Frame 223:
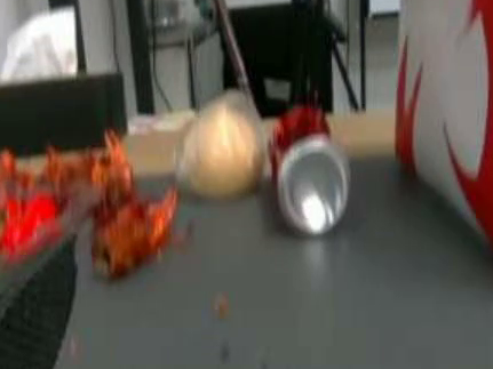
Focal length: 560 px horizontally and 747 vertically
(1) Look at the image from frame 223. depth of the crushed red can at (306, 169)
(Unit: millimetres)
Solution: The crushed red can at (306, 169) sits about 418mm away.
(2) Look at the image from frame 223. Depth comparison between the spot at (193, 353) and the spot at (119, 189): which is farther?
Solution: That's the spot at (119, 189).
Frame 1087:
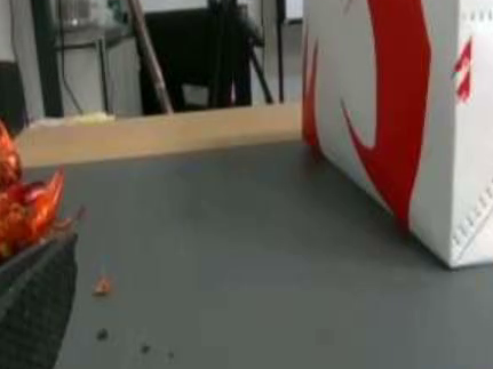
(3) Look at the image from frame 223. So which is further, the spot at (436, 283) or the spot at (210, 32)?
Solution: It would be the spot at (210, 32).
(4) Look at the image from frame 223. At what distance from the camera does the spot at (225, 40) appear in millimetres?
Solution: Depth: 2709mm.
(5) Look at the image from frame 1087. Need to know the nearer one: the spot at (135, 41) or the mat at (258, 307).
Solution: That would be the mat at (258, 307).
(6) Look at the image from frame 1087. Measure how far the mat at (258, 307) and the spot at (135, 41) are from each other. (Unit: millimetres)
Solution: Close to 2516mm.
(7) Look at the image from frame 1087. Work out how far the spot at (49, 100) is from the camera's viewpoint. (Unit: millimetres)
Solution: I'd say 1458mm.
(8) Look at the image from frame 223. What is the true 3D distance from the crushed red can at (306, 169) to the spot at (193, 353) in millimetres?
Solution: About 164mm.
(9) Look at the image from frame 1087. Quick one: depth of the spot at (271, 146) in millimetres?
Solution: I'd say 564mm.
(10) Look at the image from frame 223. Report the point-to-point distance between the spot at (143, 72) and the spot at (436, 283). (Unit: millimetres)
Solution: About 1262mm.
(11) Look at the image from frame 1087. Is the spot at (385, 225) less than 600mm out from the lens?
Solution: yes
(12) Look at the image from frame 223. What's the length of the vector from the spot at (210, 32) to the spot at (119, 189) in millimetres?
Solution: Estimated: 2175mm.
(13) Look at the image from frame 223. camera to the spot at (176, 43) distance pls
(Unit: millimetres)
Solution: Its depth is about 1905mm.
